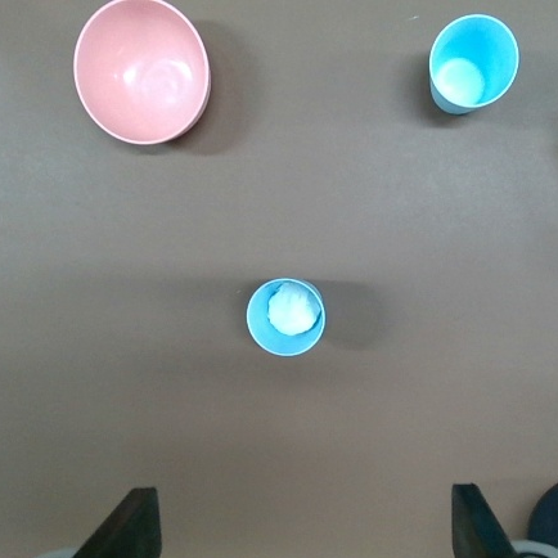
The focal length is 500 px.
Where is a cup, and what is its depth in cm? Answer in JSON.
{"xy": [475, 52], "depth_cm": 49.4}
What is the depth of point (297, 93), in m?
0.525
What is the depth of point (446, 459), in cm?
58.6
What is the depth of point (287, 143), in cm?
53.6
